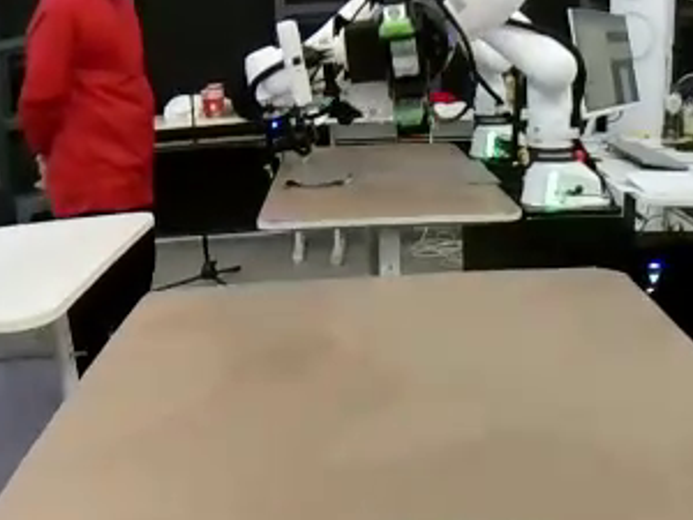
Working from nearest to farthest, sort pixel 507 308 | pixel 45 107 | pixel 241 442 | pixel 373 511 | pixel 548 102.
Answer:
pixel 373 511 < pixel 241 442 < pixel 507 308 < pixel 548 102 < pixel 45 107

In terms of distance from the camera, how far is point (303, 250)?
4.77 m

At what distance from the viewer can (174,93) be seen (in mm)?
4871

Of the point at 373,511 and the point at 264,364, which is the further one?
the point at 264,364

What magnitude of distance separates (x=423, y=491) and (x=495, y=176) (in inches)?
75.91

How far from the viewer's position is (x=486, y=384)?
2.298 ft

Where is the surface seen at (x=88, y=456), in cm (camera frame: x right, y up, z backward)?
(-20.2, -14.4, -61.5)

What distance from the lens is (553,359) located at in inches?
29.33

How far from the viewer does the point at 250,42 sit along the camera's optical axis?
4818 millimetres

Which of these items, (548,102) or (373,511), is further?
(548,102)

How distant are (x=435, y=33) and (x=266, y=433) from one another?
1.208 feet

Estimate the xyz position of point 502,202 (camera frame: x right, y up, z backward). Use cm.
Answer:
(38.1, 14.7, -204.6)

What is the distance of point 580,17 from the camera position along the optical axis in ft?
8.97

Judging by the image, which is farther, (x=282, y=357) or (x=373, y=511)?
(x=282, y=357)

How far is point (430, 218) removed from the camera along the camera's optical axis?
1908mm

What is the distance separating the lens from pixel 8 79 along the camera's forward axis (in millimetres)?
5052

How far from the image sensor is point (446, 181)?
233.5 cm

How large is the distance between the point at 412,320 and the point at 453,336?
0.231 feet

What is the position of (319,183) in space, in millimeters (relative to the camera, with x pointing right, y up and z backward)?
(-77, 215, -2355)

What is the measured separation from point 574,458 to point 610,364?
181mm

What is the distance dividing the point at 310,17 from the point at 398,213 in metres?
3.20

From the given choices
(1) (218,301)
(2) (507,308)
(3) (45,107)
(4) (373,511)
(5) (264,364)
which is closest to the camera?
(4) (373,511)

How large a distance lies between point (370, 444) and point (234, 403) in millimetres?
142
